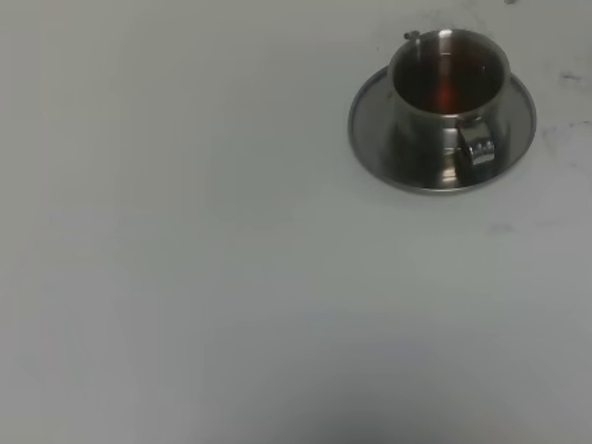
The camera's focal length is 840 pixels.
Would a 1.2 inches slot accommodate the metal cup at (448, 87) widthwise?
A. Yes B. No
B
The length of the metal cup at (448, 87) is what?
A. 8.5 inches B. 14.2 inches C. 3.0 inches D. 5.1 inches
C
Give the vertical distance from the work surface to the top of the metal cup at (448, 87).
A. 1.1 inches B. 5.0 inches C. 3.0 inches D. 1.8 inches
D
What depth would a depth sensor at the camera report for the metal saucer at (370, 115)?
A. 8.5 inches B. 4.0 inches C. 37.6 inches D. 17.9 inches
D
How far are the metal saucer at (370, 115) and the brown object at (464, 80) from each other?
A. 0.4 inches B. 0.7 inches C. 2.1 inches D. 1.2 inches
C
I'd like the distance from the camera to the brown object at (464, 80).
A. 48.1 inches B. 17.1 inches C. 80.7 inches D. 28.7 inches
B
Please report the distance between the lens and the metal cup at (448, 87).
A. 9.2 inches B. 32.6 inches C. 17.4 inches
C
